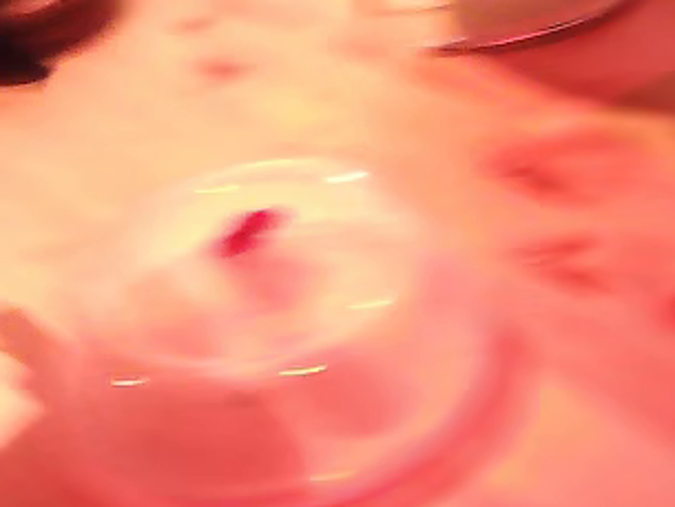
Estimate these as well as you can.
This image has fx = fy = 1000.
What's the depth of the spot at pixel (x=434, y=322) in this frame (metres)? It's roughly 0.439 metres from the lens.
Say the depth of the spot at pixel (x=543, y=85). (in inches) The spot at pixel (x=543, y=85) sits about 23.3 inches away.
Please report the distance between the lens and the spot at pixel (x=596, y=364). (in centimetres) About 40.3 centimetres.
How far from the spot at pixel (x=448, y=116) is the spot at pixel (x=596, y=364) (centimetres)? Roughly 22.1 centimetres.
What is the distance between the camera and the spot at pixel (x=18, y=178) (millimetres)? About 607 millimetres.
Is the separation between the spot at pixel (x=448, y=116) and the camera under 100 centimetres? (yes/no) yes
